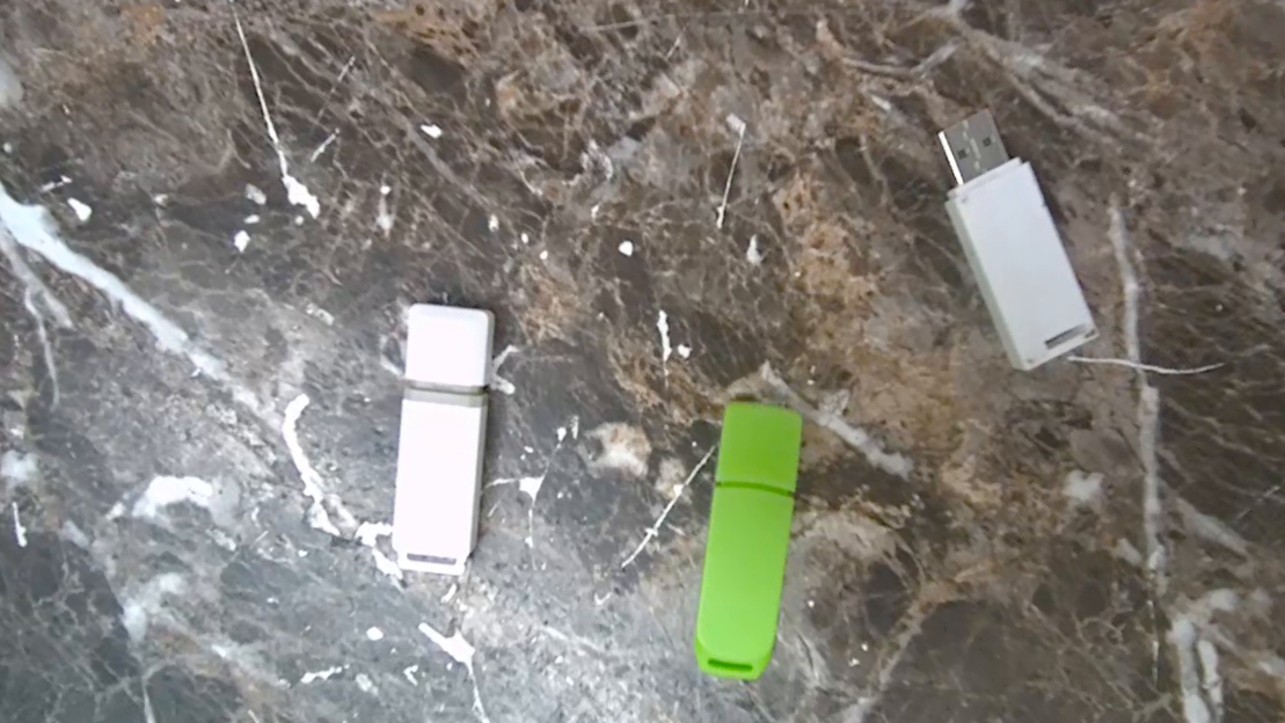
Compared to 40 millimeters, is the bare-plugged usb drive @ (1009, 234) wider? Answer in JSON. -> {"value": false}
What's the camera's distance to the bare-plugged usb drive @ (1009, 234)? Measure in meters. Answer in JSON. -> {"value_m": 0.173}
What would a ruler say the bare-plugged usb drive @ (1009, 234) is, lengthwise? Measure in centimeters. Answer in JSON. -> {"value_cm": 5.3}
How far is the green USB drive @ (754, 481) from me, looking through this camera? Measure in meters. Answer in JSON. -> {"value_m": 0.176}
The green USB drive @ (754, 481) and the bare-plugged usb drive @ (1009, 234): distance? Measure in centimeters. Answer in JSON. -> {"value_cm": 7.6}
